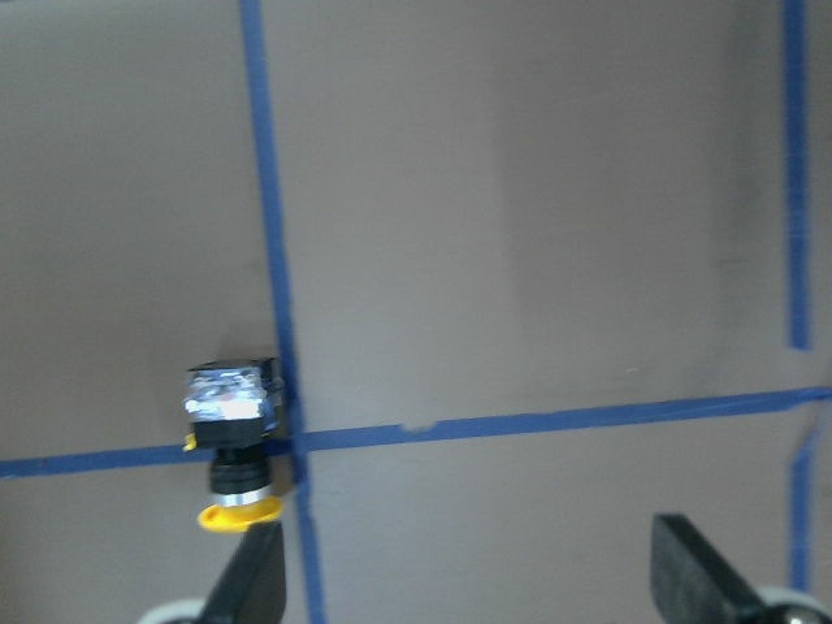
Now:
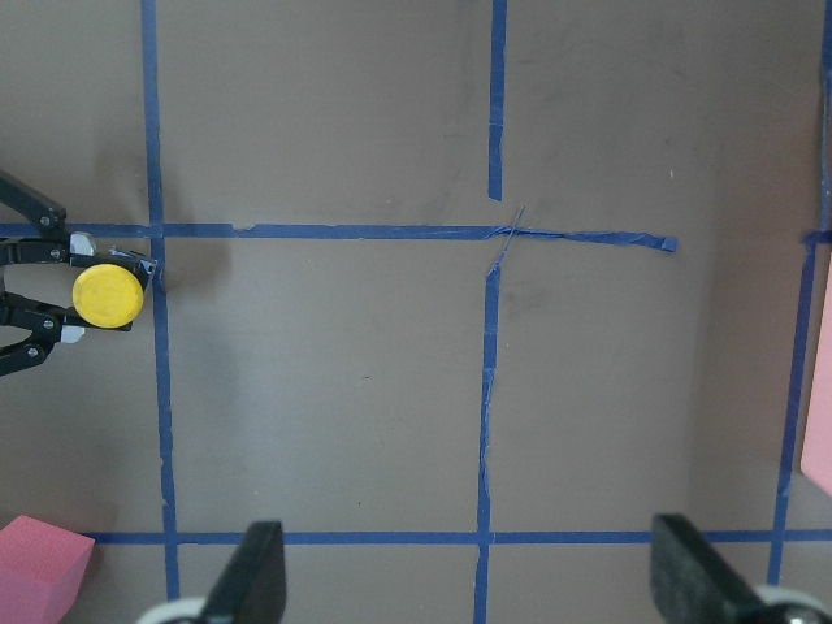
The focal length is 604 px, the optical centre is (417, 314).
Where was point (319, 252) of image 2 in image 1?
[531, 453]
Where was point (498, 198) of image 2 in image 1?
[805, 346]
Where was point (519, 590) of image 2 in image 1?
out of view
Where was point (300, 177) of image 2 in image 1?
[496, 349]
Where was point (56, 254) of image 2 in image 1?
moved
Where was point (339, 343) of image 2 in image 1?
[571, 577]
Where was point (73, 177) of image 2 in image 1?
[178, 382]
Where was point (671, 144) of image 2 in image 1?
out of view
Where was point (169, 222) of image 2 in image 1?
[315, 431]
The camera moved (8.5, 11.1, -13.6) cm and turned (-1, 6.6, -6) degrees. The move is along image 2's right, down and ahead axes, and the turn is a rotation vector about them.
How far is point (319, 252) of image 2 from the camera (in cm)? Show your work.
Same point in image 1: (531, 453)
Lens distortion: small
Without the rotation = (531, 453) rotated by (1, -6.6, 6) degrees = (446, 448)
Parallax in y = 448 − 252 = 196 px
Pixels from centre = 448 − 314 = 134 px
Depth = (focal length × move down − pixels from centre × move ahead) / parallax = (604 × 11.1 − 134 × (-13.6)) / 196 = (6704.4 − (-1822.4)) / 196 = 8526.8 / 196 = 43.5 cm
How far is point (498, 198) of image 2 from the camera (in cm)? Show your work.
Same point in image 1: (805, 346)
Lens distortion: small
Without the rotation = (805, 346) rotated by (1, -6.6, 6) degrees = (708, 368)
Parallax in x = 708 − 498 = 210 px
Pixels from centre = 708 − 417 = 291 px
Depth = (focal length × move right − pixels from centre × move ahead) / parallax = (604 × 8.5 − 291 × (-13.6)) / 210 = (5134 − (-3957.6)) / 210 = 9091.6 / 210 = 43.3 cm
